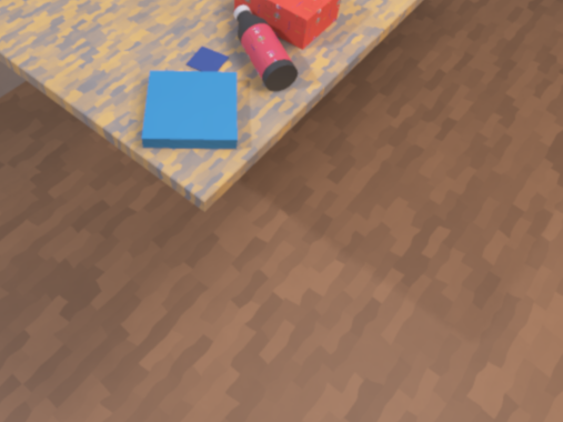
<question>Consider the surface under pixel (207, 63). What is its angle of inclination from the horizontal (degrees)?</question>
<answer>0</answer>
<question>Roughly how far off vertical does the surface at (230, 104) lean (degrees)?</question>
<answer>89</answer>
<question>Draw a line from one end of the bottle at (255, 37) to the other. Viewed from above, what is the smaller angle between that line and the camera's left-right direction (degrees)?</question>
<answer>66</answer>
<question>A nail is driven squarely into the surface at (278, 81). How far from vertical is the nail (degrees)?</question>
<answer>90</answer>
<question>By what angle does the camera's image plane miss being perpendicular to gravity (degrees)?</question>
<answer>33</answer>
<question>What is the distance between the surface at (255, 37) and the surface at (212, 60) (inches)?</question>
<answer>3.5</answer>
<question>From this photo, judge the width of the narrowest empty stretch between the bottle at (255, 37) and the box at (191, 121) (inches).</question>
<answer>1.3</answer>
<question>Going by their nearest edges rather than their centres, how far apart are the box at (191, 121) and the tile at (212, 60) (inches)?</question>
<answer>0.5</answer>
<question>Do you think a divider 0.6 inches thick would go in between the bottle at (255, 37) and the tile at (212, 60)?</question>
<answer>yes</answer>
